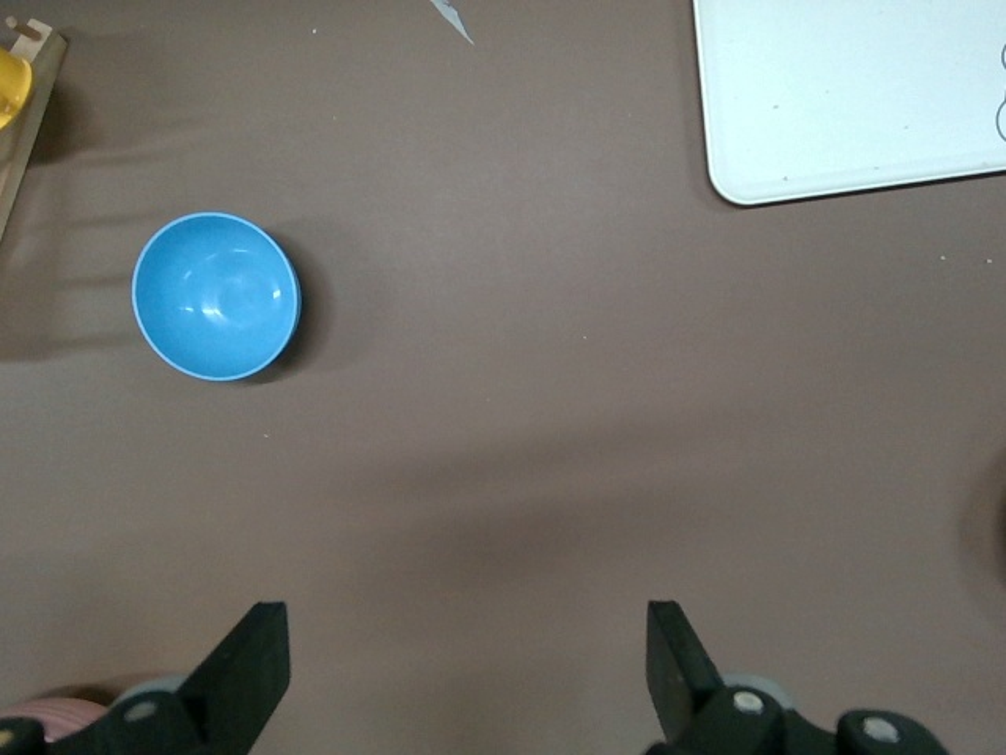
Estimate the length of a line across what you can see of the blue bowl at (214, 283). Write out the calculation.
Actual size: about 13.5 cm
Edges: (216, 213), (216, 379)
Apparent size = 379 - 213 = 166 px
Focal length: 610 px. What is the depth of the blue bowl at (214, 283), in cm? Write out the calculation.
Depth = focal length * actual size / apparent size = 610 * 13.5 / 166 = 49.6 cm
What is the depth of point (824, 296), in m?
0.533
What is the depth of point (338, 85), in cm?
51.6
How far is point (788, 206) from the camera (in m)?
0.524
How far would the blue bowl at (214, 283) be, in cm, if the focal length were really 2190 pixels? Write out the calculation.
Depth = focal length * actual size / apparent size = 2190 * 13.5 / 166 = 178.1 cm
